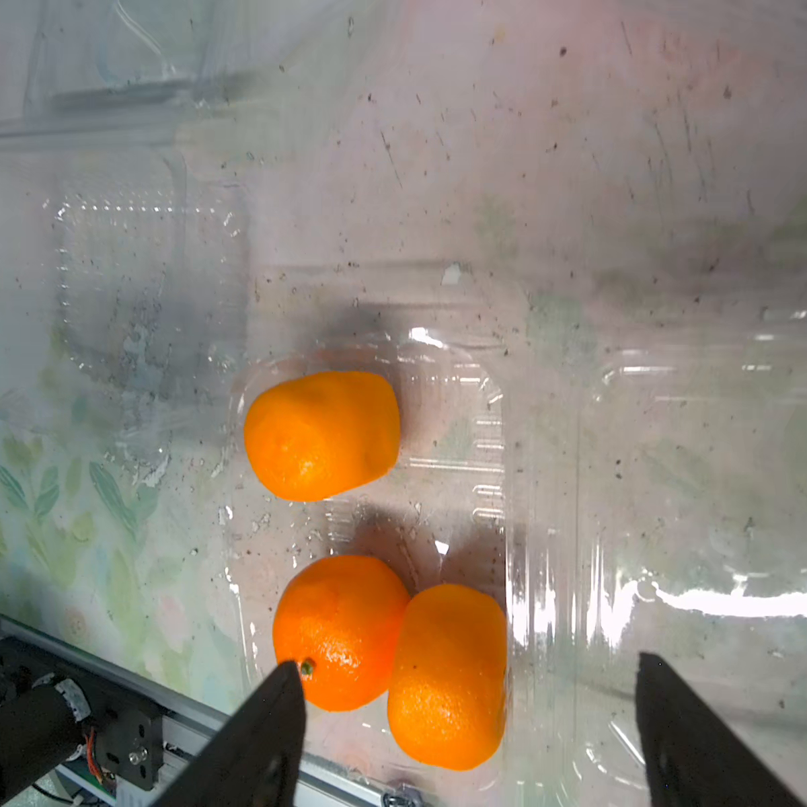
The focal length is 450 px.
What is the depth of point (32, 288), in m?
0.368
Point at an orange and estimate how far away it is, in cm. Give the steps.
Position in the image: (323, 427)
Endpoints: (248, 456), (398, 414)
Size in the image = √((398 − 248)² + (456 − 414)²) = 156 px
Actual size ≈ 7.3 cm
Depth = focal length × actual size / size in the image = 450 × 7.3 / 156 = 21.1 cm
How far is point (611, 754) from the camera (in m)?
0.242
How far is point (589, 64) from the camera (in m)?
0.212
